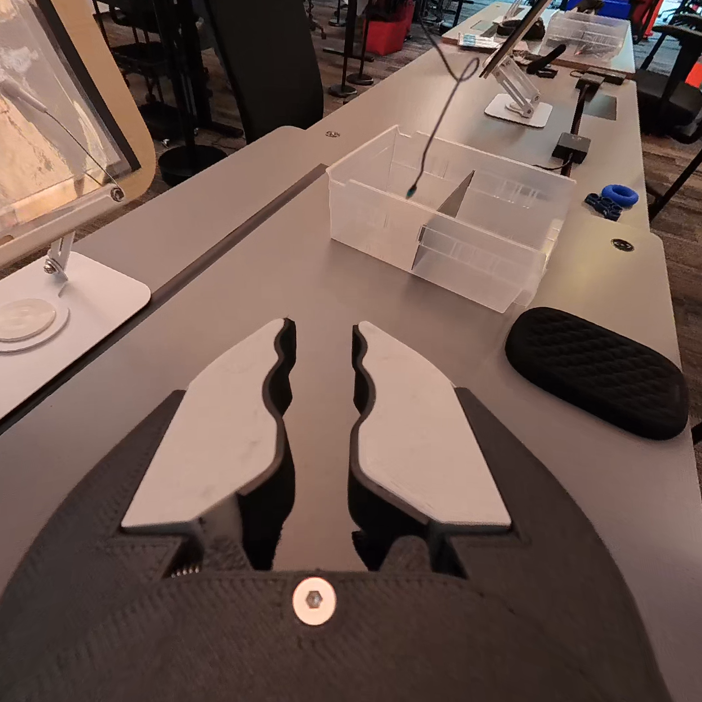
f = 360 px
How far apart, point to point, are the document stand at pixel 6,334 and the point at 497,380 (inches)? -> 20.5
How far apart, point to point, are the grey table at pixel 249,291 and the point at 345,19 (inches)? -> 235.4
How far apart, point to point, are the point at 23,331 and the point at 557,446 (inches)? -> 21.8
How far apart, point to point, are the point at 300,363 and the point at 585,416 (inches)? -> 12.0
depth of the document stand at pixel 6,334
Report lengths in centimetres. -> 34.6
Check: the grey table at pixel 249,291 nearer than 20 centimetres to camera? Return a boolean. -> False
